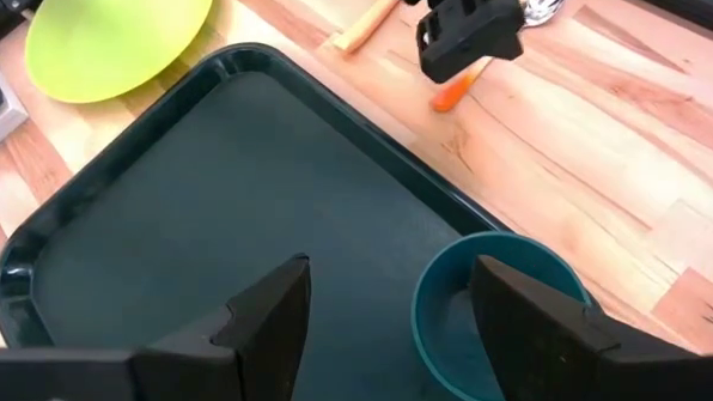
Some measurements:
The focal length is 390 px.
(1) ok so the fork at (x=361, y=23) and the point at (x=311, y=317), which one is further away from the camera in this shot
Solution: The fork at (x=361, y=23).
(2) What distance is the point at (x=78, y=272) from the camera at, in centimeters?
Solution: 36.8 cm.
(3) I want to know how far the point at (x=8, y=79) is from the camera. Measure in centimeters.
Solution: 49.4 cm.
(4) What's the camera depth reading for the cup at (x=449, y=315), in centimeters?
Solution: 27.0 cm.
